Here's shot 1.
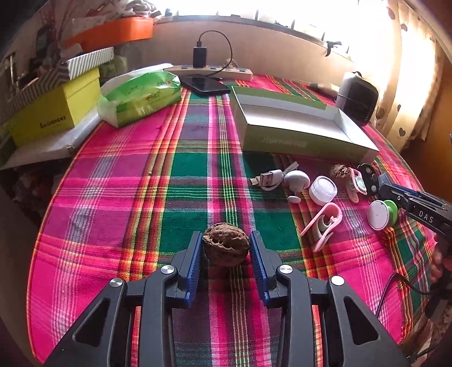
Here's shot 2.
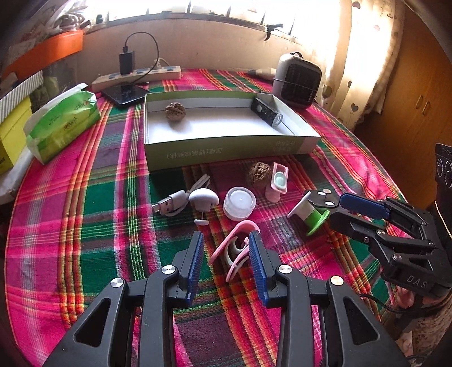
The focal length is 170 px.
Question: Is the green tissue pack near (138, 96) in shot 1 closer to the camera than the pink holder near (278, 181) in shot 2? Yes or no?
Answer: no

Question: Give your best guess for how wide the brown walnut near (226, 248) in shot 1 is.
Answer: ~2.9 cm

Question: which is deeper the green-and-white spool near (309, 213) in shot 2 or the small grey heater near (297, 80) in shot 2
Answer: the small grey heater

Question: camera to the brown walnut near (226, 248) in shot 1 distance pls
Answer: ~10.3 cm

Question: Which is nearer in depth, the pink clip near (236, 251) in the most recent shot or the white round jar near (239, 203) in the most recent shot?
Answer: the pink clip

